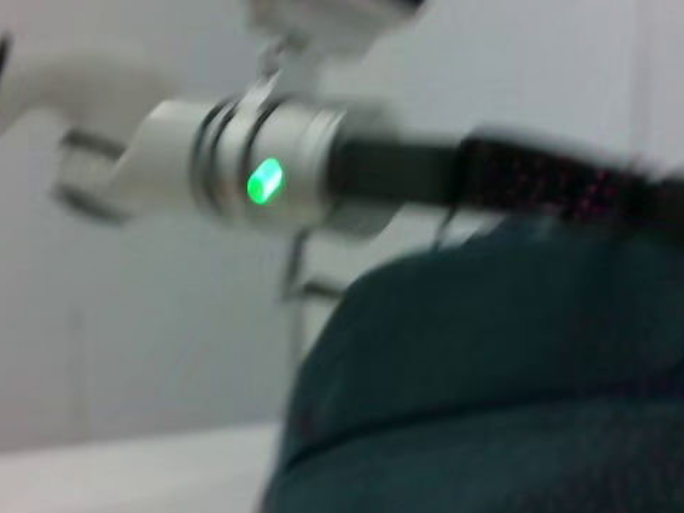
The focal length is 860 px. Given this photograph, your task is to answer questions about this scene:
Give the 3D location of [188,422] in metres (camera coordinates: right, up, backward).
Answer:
(-0.199, -0.216, -1.104)

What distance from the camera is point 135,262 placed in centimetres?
105.3

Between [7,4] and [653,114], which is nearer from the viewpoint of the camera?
[653,114]

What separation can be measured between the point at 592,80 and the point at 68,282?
65.8 centimetres

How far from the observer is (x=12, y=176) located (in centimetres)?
100.1

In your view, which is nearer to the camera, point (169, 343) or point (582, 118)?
point (582, 118)

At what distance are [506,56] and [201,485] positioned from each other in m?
0.452

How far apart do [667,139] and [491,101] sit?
0.204m

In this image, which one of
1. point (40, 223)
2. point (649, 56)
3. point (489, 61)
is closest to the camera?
point (649, 56)

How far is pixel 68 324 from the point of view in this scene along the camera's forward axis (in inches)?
41.34

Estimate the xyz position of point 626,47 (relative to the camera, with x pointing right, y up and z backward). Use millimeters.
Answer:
(211, 155, -660)

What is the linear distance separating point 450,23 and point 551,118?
0.186 metres

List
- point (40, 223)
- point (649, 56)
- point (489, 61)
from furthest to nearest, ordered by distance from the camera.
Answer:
point (40, 223) → point (489, 61) → point (649, 56)

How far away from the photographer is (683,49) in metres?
0.602

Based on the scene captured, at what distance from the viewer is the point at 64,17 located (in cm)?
95.1

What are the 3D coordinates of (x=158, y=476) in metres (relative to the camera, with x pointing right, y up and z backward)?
(-0.146, -0.175, -0.675)

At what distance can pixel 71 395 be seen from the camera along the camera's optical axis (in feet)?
3.503

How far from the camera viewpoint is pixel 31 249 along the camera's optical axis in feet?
3.357

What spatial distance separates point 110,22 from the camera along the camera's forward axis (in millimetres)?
963

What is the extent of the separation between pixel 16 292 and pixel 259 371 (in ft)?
1.035

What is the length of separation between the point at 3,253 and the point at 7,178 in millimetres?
90

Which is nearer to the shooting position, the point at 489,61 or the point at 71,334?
the point at 489,61

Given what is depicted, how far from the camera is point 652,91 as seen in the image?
0.627m
